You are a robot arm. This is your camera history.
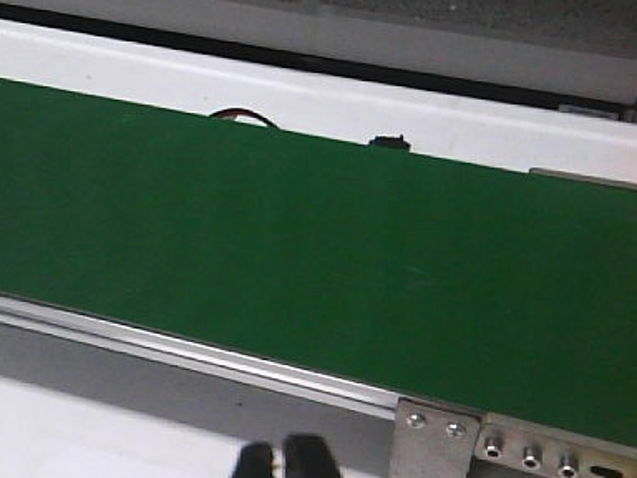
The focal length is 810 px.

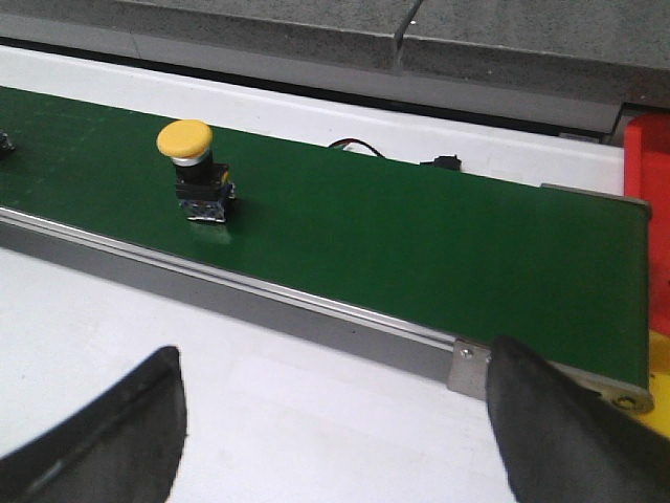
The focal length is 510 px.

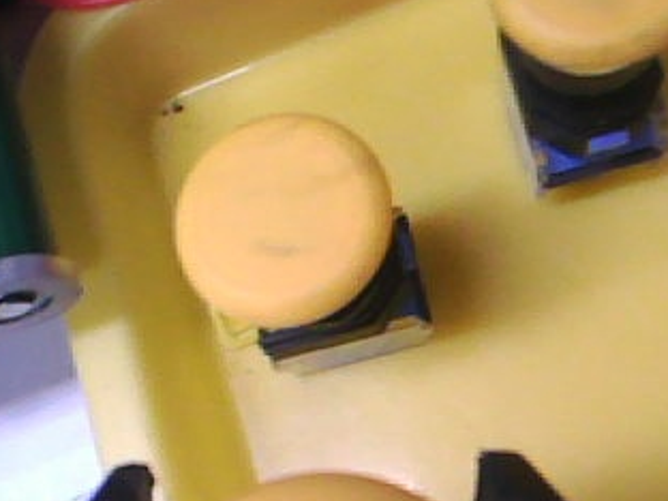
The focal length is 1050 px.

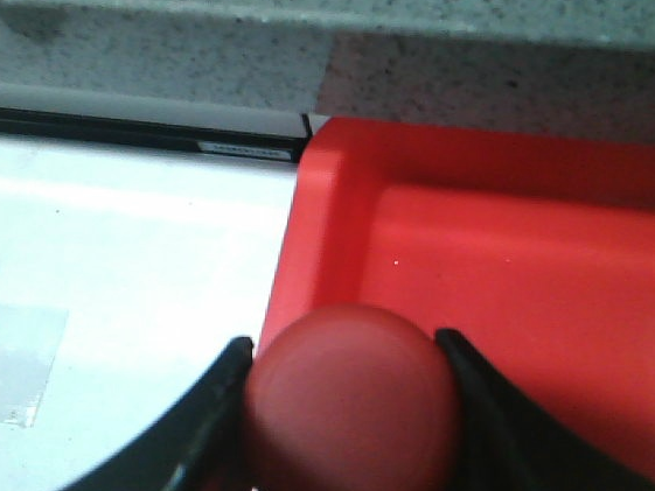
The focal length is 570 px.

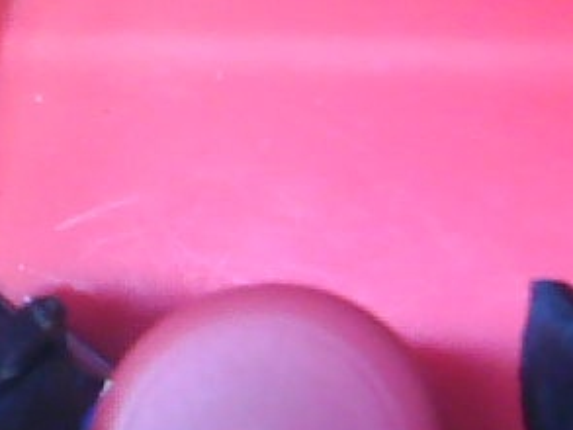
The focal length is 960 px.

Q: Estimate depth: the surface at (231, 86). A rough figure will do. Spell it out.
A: Nineteen centimetres
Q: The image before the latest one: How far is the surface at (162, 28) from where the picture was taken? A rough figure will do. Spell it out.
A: Fourteen centimetres
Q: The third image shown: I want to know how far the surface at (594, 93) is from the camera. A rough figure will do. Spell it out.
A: Twenty-one centimetres
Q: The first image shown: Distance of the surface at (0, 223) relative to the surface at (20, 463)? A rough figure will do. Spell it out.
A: Twelve centimetres
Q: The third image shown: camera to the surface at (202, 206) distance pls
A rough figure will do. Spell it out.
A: Eighteen centimetres
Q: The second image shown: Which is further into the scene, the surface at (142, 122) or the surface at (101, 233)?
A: The surface at (142, 122)
